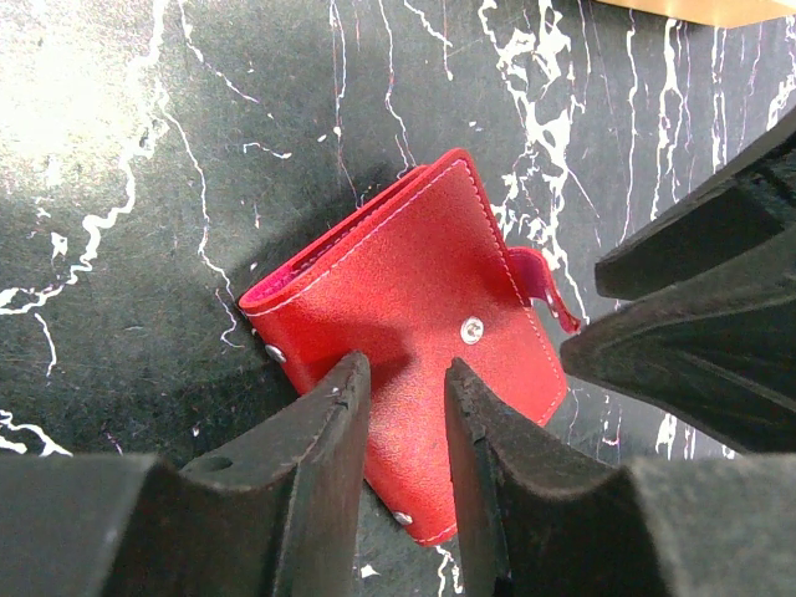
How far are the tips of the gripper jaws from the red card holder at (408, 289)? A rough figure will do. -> 0.02 metres
